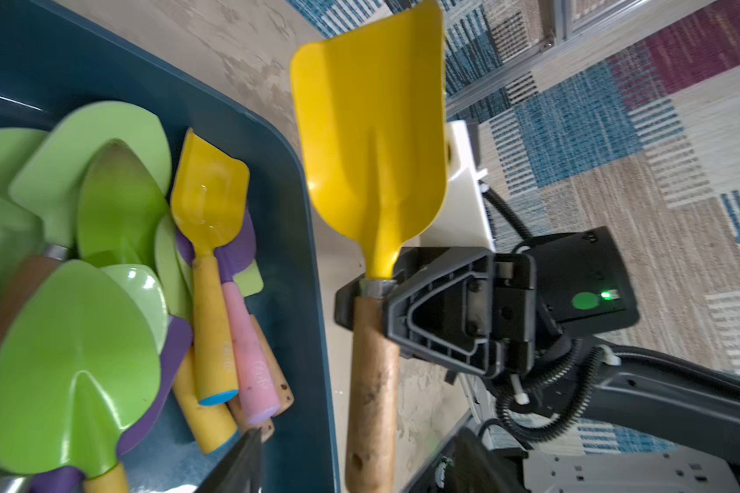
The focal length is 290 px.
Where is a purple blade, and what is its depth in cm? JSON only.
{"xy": [178, 340], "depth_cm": 20.6}
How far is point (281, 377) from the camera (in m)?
0.247
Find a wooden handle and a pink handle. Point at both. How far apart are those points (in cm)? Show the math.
Wooden handle: at (375, 365), depth ~ 12.5 cm
Pink handle: at (259, 398), depth ~ 20.5 cm
Difference across the image ~ 9.3 cm
Depth difference = 20.5 - 12.5 = 8.0 cm
Distance = sqrt(difference across the image**2 + depth difference**2) = sqrt(9.3**2 + 8.0**2) = 12.3 cm
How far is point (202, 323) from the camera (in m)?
0.210
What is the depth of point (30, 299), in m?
0.147
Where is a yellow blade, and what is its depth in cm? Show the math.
Pixel: (369, 87)
Edge pixels: (302, 141), (445, 138)
Apparent size = sqrt((445 - 302)**2 + (141 - 138)**2) = 143 px
Real size ~ 6.6 cm
Depth = focal length * real size / apparent size = 290 * 6.6 / 143 = 13.4 cm
